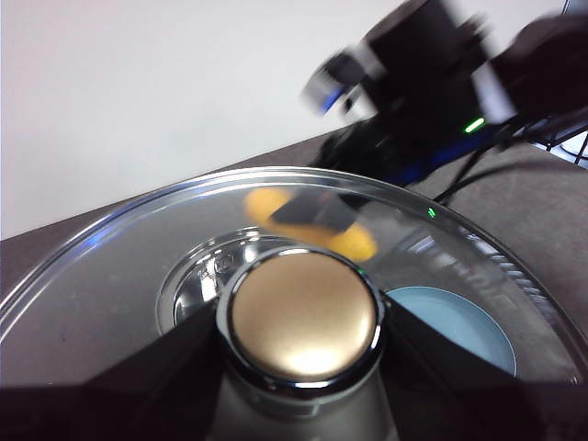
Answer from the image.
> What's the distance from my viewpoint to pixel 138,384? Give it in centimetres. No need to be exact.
8cm.
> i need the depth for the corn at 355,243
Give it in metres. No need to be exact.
0.20m.
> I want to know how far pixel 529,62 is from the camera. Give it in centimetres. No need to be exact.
28cm.
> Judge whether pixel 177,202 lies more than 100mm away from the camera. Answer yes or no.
Yes.
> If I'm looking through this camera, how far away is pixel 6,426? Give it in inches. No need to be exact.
2in.
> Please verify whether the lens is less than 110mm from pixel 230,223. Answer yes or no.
No.
